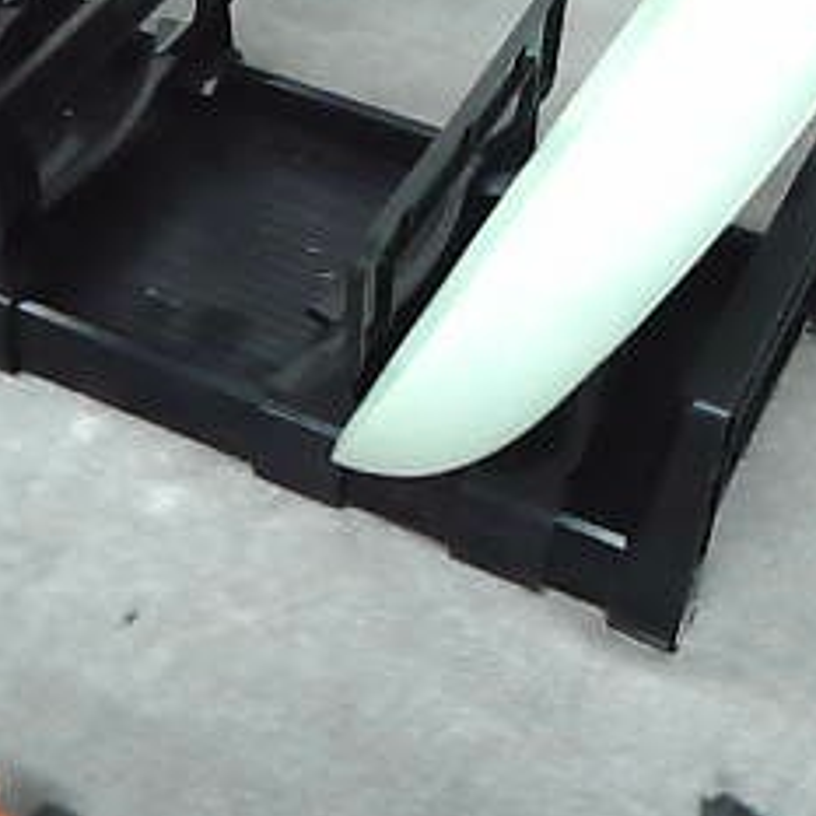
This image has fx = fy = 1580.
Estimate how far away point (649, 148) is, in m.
0.229
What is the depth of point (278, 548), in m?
0.362
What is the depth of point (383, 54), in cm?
47.1
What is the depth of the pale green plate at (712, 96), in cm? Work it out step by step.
Actual span ≈ 3.2 cm
Edge pixels: (627, 18), (796, 142)
Span in the image = √((796 − 627)² + (142 − 18)²) = 210 px
Depth = focal length × actual span / span in the image = 1580 × 3.2 / 210 = 24.1 cm
